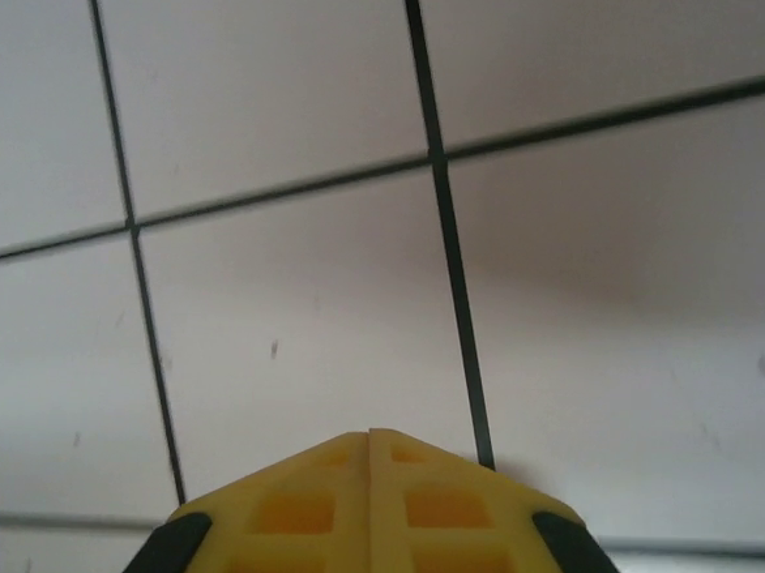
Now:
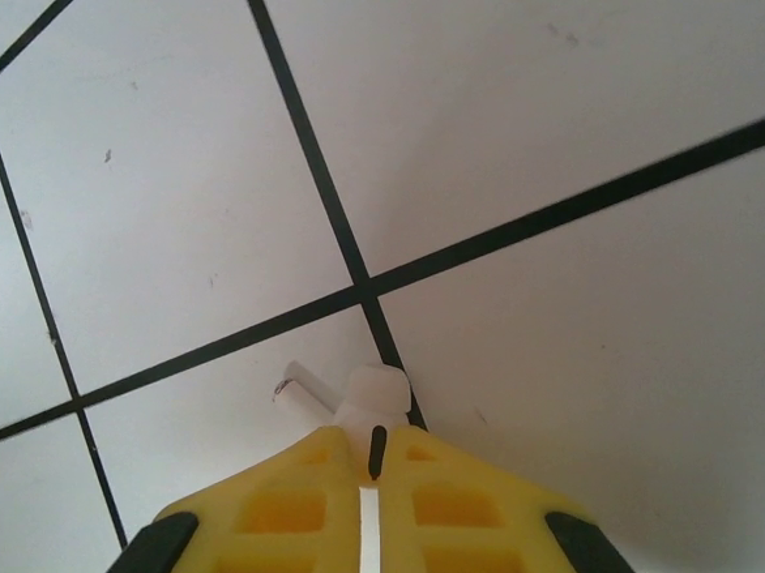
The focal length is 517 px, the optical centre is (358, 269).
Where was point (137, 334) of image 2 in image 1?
hidden
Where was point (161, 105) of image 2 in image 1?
[342, 332]
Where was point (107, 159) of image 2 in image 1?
[273, 351]
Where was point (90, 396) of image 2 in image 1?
hidden
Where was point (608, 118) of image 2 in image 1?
[729, 506]
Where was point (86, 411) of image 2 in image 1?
hidden
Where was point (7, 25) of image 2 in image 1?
[185, 188]
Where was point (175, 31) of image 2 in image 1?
[373, 281]
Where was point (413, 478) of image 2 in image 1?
on the gripper
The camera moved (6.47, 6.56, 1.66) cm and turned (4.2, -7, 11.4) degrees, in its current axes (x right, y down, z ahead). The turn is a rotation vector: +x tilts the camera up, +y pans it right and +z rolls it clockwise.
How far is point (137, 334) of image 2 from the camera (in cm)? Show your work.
In image 1: hidden, so can't triangulate
Depth by eye ≈ 13.4 cm
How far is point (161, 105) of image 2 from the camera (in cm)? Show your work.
In image 1: (342, 332)
Lens distortion: small
Corrected for the turn = (342, 332) rotated by (-4.2, 7, -11.4) degrees = (422, 367)
Disparity in y = 367 − 105 = 262 px
Pixels from centre = 367 − 269 = 98 px
Depth = (focal length × move down − pixels from centre × move ahead) / disparity = (517 × 6.56 − 98 × 1.66) / 262 = (3391.52 − 162.68) / 262 = 3228.84 / 262 = 12.3 cm
